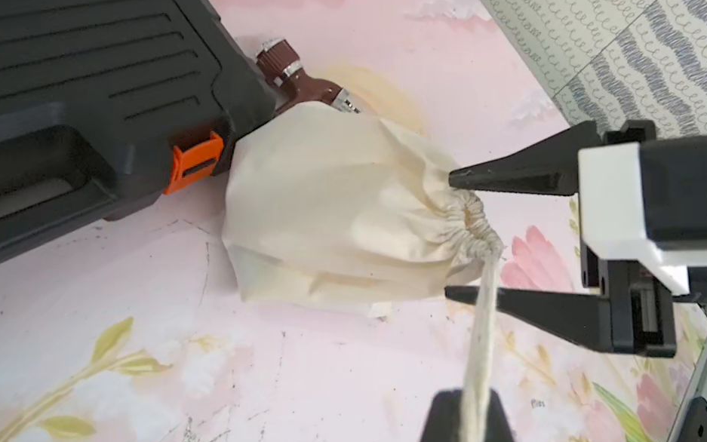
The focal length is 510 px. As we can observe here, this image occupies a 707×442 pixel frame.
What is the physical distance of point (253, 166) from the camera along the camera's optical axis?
14.07 inches

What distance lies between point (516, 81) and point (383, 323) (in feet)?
1.417

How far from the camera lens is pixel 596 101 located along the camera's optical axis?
75.6 centimetres

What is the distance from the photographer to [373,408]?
0.427 m

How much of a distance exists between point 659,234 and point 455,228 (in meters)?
0.136

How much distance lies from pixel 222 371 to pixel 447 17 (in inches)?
20.92

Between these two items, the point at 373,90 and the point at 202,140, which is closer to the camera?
the point at 202,140

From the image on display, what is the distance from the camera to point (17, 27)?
34.7 cm

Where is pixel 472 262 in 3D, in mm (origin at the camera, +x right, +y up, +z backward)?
(64, -20, -267)

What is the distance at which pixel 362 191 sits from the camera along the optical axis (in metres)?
0.296

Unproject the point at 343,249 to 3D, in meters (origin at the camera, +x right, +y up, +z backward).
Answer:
(-0.003, -0.013, -0.304)

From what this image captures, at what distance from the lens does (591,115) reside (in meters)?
0.775

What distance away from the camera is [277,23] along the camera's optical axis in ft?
1.807

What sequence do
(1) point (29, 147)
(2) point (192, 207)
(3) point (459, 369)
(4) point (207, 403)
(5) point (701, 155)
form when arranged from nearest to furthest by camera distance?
1. (5) point (701, 155)
2. (1) point (29, 147)
3. (4) point (207, 403)
4. (2) point (192, 207)
5. (3) point (459, 369)

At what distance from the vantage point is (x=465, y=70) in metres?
0.668

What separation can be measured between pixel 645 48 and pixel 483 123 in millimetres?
296

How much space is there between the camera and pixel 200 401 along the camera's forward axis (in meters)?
0.383

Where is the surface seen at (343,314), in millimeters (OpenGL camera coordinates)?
(-3, -68, -448)

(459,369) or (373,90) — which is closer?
(459,369)

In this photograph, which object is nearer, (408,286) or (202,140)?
(408,286)

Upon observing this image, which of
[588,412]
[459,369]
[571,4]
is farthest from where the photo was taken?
[571,4]

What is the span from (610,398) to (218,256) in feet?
1.367

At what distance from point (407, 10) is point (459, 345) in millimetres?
422
